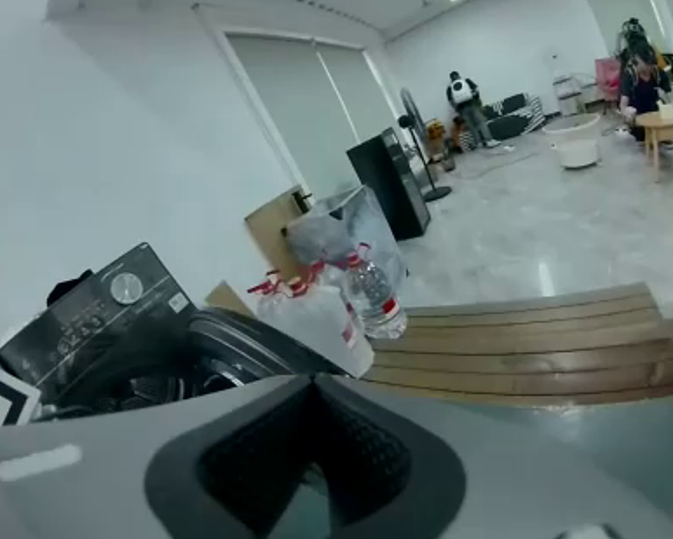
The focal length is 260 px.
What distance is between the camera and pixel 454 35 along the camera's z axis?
12.267ft

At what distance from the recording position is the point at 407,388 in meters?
0.98

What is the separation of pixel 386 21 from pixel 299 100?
10.934 ft

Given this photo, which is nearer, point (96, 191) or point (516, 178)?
point (96, 191)

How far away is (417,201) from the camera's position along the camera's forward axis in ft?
8.28

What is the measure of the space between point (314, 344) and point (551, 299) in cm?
115.8

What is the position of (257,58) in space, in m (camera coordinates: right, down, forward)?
(-0.745, -2.046, 2.032)

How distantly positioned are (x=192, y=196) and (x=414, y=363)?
1.44 meters

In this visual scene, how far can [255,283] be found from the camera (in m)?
1.62

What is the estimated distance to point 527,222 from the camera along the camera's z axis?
6.114 ft

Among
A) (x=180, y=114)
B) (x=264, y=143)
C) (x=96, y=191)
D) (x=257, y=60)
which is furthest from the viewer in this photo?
(x=257, y=60)

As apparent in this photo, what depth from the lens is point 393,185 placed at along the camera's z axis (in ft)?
7.83

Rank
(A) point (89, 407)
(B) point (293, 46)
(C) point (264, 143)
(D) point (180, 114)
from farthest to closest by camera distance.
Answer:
(B) point (293, 46) → (C) point (264, 143) → (D) point (180, 114) → (A) point (89, 407)

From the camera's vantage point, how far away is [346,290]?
131.5 cm

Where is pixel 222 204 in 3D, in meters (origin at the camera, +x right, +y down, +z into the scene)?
(-0.702, -0.394, 1.497)

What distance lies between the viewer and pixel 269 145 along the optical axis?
73.07 inches

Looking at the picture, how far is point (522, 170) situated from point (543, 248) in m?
1.89

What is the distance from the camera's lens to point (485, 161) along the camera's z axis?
3655 mm

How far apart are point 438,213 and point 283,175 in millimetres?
1811

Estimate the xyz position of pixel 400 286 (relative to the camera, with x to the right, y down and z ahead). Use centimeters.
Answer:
(48.0, 13.3, 197.0)

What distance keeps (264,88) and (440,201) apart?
2384 mm

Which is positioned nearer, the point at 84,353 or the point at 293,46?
the point at 84,353

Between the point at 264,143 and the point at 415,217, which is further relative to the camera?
the point at 415,217
